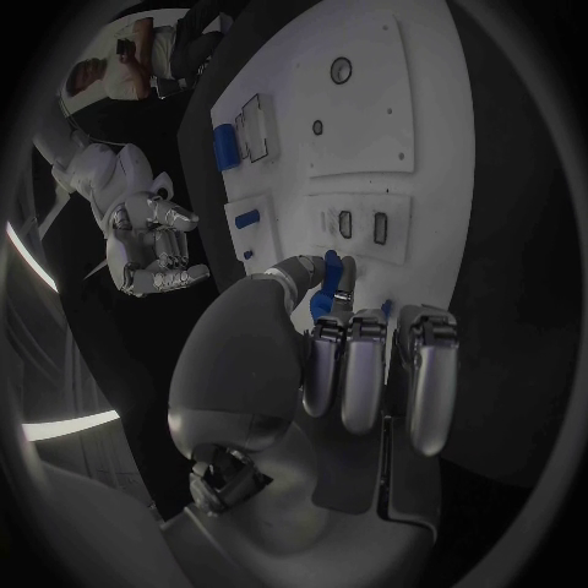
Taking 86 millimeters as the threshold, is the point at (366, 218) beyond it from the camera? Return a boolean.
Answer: true
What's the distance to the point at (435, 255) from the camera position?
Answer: 114 millimeters
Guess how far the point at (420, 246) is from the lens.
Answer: 121 millimeters
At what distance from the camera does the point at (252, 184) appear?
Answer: 238 millimeters
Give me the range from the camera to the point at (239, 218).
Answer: 223 millimeters
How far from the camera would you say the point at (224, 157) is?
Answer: 213 millimeters
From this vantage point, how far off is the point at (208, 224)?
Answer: 466 millimeters
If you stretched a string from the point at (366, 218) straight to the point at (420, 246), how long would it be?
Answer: 55 millimeters
